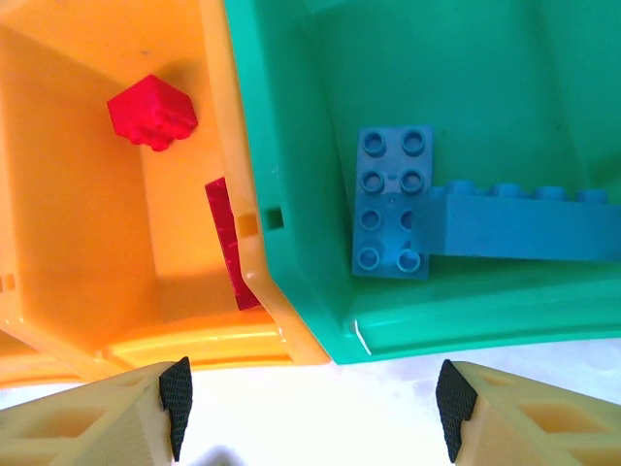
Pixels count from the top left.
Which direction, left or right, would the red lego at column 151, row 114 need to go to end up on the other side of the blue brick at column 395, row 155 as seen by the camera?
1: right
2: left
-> 1
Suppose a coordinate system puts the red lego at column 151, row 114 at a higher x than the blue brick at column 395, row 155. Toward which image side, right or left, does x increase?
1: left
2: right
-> 1
